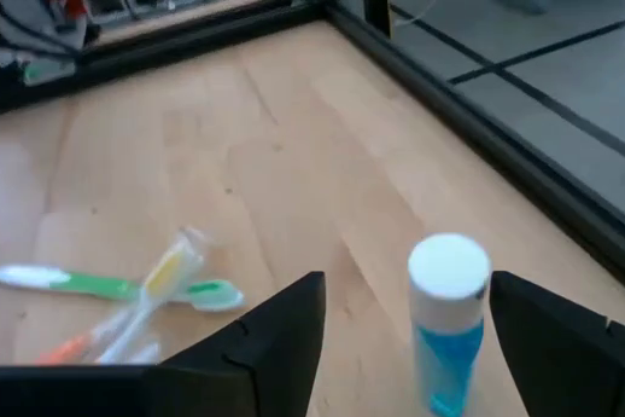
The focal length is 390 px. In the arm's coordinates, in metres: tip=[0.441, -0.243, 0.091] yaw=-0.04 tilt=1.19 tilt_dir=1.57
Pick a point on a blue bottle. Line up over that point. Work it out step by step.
Blue bottle: at (448, 325)
Where the gripper would land: (408, 298)
Error right in the image ≈ 0.011 m
Error up in the image ≈ -0.007 m
Image right, in the arm's axes = (cos(yaw), sin(yaw)) = (cos(-0.04), sin(-0.04)) = (0.999, -0.040)
Image up, in the arm's axes = (-sin(yaw), cos(yaw)) = (0.040, 0.999)
Move = error right · image right + error up · image up = 0.011 · (0.999, -0.040) + (-0.007) · (0.040, 0.999) = (0.011, -0.007) m
Goal = tip + move = (0.441, -0.243) + (0.011, -0.007) = (0.452, -0.250) m
Distance to move = √(0.011² + (-0.007)²) = 0.013 m
Lined up before moving (within 0.02 m)? 0.013 < 0.02, so yes
